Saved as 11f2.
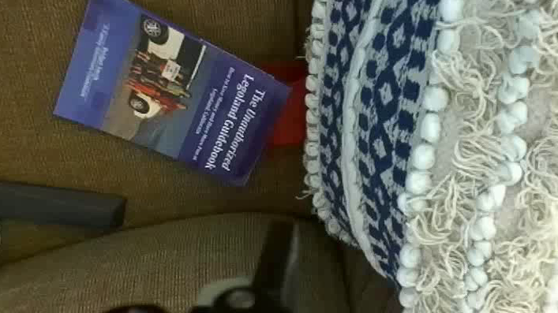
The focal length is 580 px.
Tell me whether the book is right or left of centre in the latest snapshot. Left.
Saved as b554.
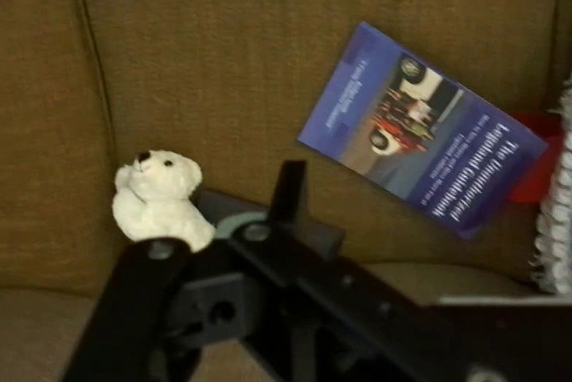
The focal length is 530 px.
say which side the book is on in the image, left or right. Right.
